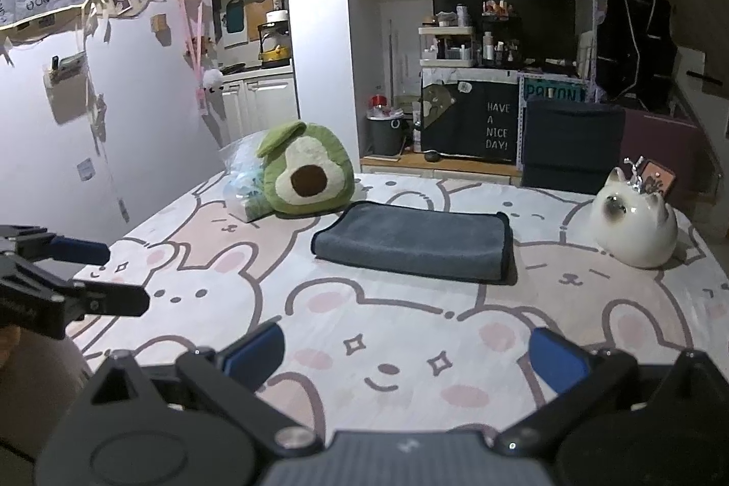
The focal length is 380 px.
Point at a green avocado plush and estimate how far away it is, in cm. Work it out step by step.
Location: (307, 165)
Edge pixels: (263, 174), (350, 159)
Size in pixels = sqrt((350 - 263)**2 + (174 - 159)**2) = 88 px
True size ~ 17.4 cm
Depth = focal length * true size / size in pixels = 380 * 17.4 / 88 = 75.1 cm
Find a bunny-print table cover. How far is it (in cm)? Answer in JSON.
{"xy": [392, 352], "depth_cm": 42.1}
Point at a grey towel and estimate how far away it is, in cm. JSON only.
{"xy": [378, 236], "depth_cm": 61.5}
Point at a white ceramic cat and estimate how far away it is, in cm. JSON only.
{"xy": [633, 225], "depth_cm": 50.9}
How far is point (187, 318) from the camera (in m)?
0.466
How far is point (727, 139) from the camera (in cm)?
164.9
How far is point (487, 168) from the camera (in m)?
2.312
